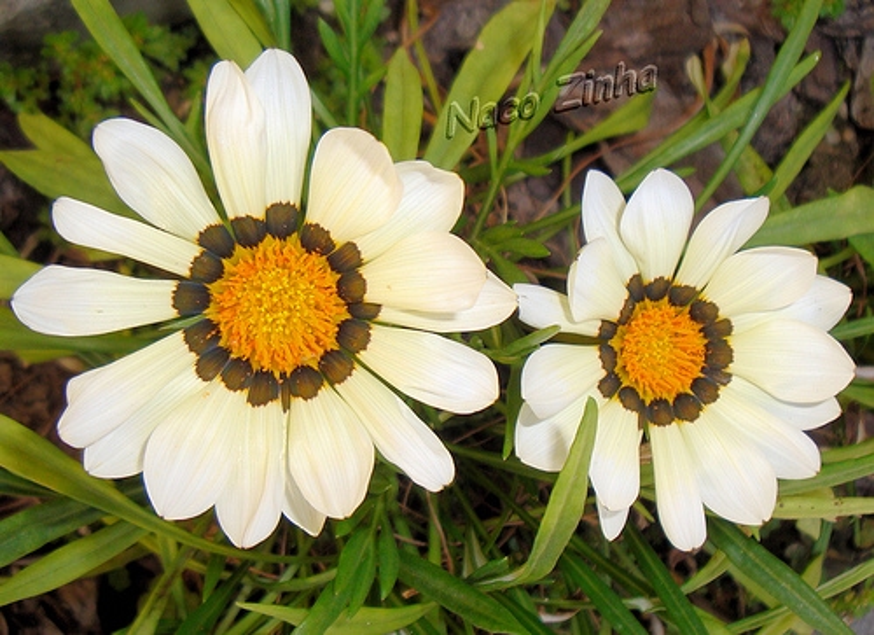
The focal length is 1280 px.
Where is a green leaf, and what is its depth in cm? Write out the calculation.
Pixel: (560, 506)
Edge pixels: (527, 583), (596, 406)
Apparent span = √((596 - 527)² + (583 - 406)²) = 190 px
Actual span ≈ 2.6 cm
Depth = focal length · actual span / apparent span = 1280 · 2.6 / 190 = 17.5 cm
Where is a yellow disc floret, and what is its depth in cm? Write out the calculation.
Pixel: (277, 305)
Edge pixels: (229, 258), (324, 352)
Apparent span = √((324 - 229)² + (352 - 258)²) = 134 px
Actual span ≈ 1.9 cm
Depth = focal length · actual span / apparent span = 1280 · 1.9 / 134 = 18.1 cm
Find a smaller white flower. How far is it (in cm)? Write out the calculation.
Pixel: (684, 359)
Edge pixels: (645, 181), (705, 537)
Apparent span = √((705 - 645)² + (537 - 181)²) = 361 px
Actual span ≈ 5.5 cm
Depth = focal length · actual span / apparent span = 1280 · 5.5 / 361 = 19.5 cm
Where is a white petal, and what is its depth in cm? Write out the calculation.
Pixel: (91, 301)
Edge pixels: (13, 301), (172, 301)
Apparent span = 172 - 13 = 159 px
Actual span ≈ 2.2 cm
Depth = focal length · actual span / apparent span = 1280 · 2.2 / 159 = 17.7 cm
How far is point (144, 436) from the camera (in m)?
0.181
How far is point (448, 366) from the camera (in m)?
0.180
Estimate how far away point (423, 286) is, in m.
0.174
